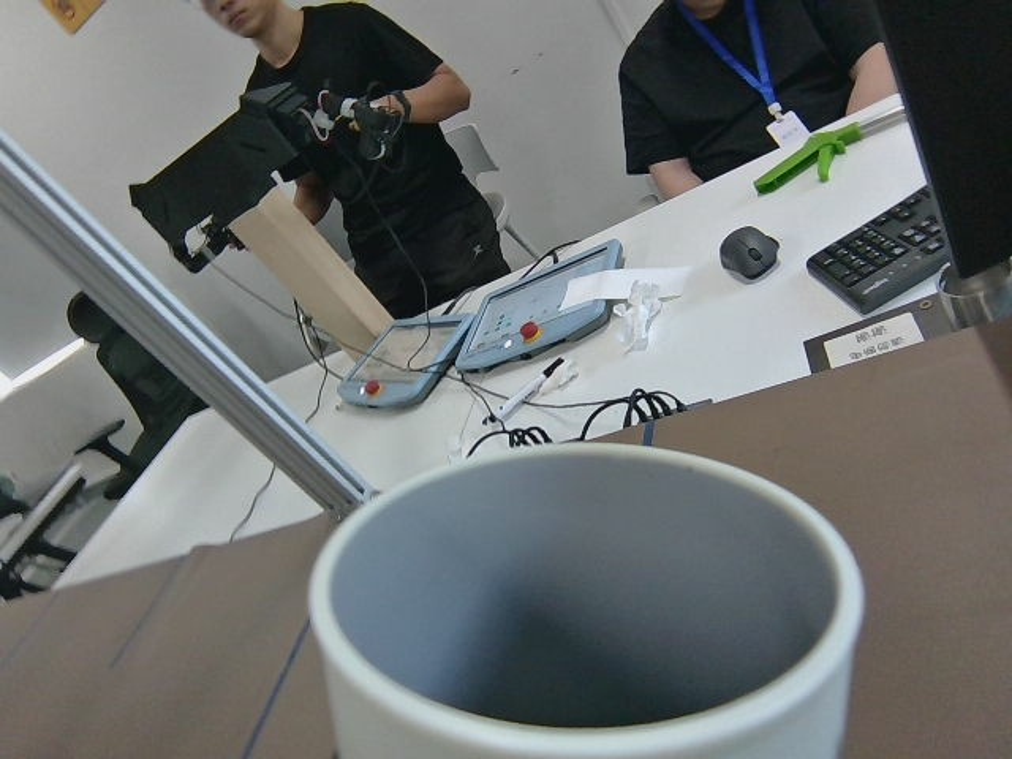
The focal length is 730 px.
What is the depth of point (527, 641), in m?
0.157
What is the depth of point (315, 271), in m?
1.492
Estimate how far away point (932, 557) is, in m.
0.464
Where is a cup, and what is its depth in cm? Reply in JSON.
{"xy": [574, 600], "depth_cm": 15.5}
